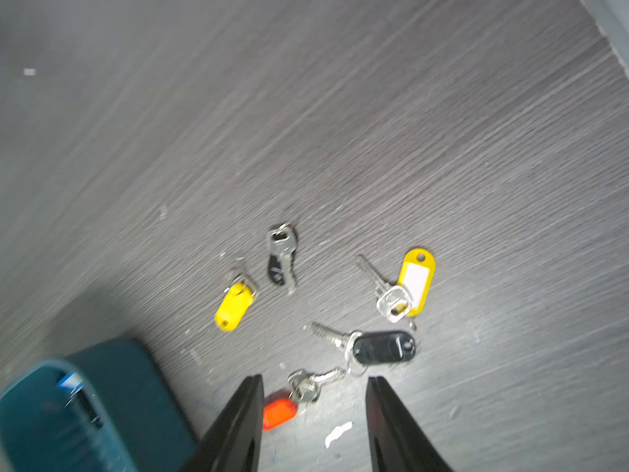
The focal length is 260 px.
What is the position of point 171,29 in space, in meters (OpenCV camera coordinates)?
(-0.129, -0.174, 0.244)

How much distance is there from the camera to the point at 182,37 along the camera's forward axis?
0.242 m

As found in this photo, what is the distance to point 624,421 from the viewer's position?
16.9 centimetres

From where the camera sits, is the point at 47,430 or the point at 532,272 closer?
the point at 532,272

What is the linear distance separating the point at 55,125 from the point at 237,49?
241 mm

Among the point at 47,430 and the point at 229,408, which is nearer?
the point at 229,408

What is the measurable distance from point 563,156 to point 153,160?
13.20 inches

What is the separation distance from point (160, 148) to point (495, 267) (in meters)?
0.306

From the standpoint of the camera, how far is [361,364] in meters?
0.219

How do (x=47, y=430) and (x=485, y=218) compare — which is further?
(x=47, y=430)

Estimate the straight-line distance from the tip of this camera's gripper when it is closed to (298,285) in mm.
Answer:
137

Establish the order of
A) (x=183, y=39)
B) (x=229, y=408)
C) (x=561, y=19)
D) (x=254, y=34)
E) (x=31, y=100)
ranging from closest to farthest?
(x=229, y=408) < (x=561, y=19) < (x=254, y=34) < (x=183, y=39) < (x=31, y=100)

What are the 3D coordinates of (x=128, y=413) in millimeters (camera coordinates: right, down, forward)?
(-161, 144, 233)

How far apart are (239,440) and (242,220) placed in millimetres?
193

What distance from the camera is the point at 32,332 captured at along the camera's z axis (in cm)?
36.8

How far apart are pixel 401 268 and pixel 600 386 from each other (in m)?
0.147

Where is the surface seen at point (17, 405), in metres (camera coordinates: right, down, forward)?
(-0.299, 0.160, 0.274)

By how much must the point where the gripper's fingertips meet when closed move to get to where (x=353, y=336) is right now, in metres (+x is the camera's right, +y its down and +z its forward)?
(0.029, 0.027, 0.124)

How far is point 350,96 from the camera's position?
0.201m

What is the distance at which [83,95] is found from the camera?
0.287m

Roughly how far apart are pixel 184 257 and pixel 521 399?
30.4cm

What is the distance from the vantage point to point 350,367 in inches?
8.82

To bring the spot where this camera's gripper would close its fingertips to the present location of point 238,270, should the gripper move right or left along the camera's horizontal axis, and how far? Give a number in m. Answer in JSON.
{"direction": "left", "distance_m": 0.074}

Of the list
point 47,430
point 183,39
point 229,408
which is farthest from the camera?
point 47,430

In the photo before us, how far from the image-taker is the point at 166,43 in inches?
9.74

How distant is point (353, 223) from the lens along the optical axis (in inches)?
8.27

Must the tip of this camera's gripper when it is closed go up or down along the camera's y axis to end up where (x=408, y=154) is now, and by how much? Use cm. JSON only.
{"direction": "up", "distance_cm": 10.7}
